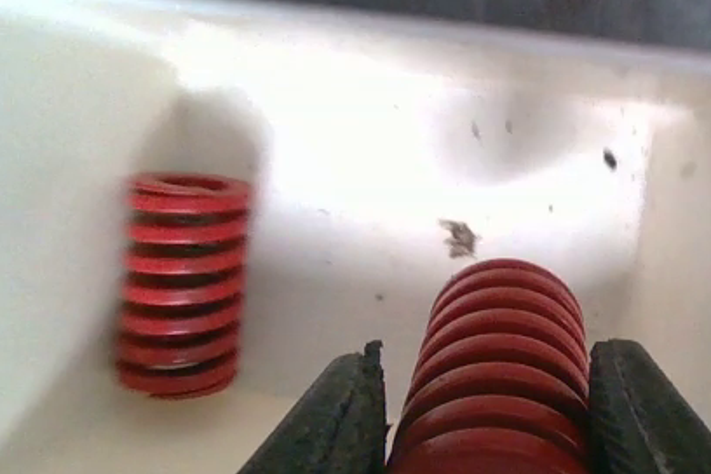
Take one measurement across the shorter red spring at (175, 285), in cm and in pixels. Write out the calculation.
True size ~ 2.8 cm
Opposite edges: (124, 281), (245, 291)
Size in pixels = sqrt((245 - 124)**2 + (291 - 281)**2) = 121 px
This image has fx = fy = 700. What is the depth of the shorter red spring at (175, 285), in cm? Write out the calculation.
Distance = focal length * true size / size in pixels = 700 * 2.8 / 121 = 16.2 cm
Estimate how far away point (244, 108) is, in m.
0.186
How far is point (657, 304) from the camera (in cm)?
17.3
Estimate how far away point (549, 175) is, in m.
0.180
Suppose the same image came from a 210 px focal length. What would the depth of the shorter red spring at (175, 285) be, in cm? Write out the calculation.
Distance = focal length * true size / size in pixels = 210 * 2.8 / 121 = 4.9 cm
